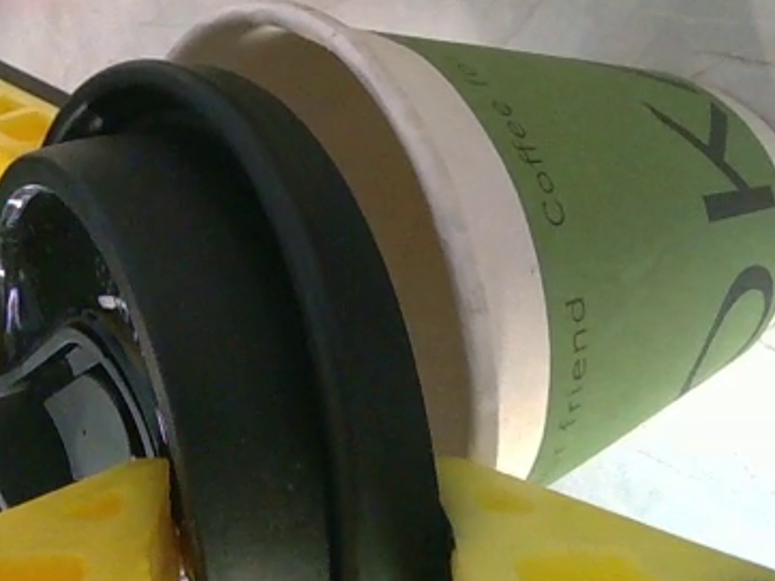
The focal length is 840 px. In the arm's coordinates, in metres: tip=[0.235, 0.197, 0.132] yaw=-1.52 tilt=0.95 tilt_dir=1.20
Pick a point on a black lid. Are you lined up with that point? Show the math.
Black lid: pixel (191, 378)
Going straight down, the gripper lands at: (767, 316)
Offset right in the image ≈ 0.007 m, ignoring height (the point only appears left of the landing spot because of the viewpoint)
Offset up in the image ≈ 0.021 m, ignoring height (the point only appears below the landing spot because of the viewpoint)
Image right, in the arm's axes = (cos(yaw), sin(yaw)) = (cos(-1.52), sin(-1.52)) = (0.051, -0.999)
Image up, in the arm's axes = (-sin(yaw), cos(yaw)) = (0.999, 0.051)
Move = offset right · image right + offset up · image up = 0.007 · (0.051, -0.999) + 0.021 · (0.999, 0.051) = (0.021, -0.006) m
Target = tip + move = (0.235, 0.197) + (0.021, -0.006) = (0.256, 0.191) m
Length of the move = √(0.021² + (-0.006)²) = 0.022 m
Lined up (within 0.02 m)? 0.022 ≥ 0.02, so no
